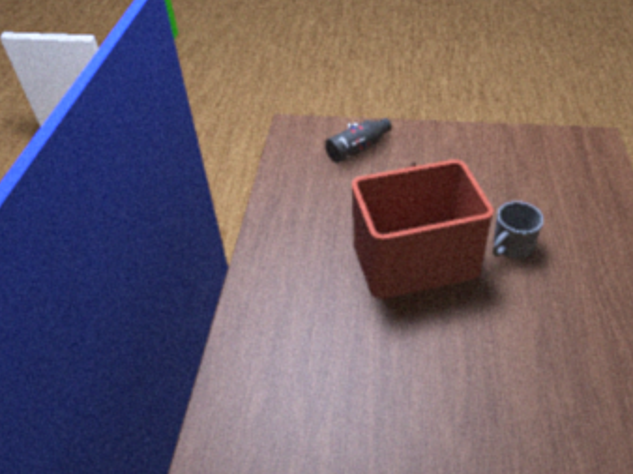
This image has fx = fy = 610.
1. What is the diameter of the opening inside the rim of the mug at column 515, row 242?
7.3 centimeters
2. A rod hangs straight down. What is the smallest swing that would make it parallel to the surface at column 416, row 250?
0°
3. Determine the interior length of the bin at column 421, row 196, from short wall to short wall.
18.6 centimeters
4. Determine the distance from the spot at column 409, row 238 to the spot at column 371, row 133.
40.4 centimeters
